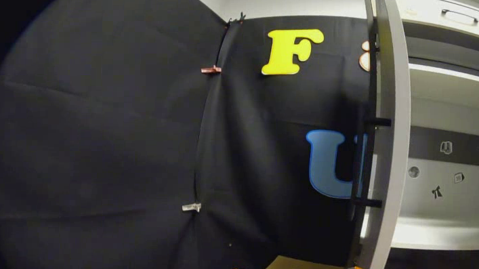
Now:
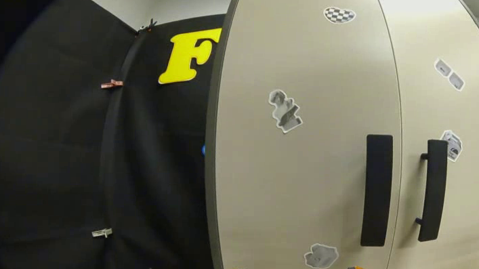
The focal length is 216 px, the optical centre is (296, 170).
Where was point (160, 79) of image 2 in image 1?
[264, 70]
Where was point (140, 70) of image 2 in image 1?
[238, 60]
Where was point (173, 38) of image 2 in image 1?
[270, 34]
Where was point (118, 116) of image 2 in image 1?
[219, 100]
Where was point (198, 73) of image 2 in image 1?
[301, 68]
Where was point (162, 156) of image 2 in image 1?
[265, 140]
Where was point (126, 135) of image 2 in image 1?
[227, 119]
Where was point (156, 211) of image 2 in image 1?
[253, 190]
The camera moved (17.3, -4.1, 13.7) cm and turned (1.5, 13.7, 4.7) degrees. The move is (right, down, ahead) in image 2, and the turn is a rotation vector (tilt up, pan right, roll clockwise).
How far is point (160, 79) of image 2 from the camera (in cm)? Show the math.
Same point in image 1: (264, 70)
Lens distortion: too large to triangulate
Depth ~ 72.9 cm
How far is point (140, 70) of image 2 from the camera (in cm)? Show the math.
Same point in image 1: (238, 60)
Lens distortion: too large to triangulate
Depth ~ 70.2 cm
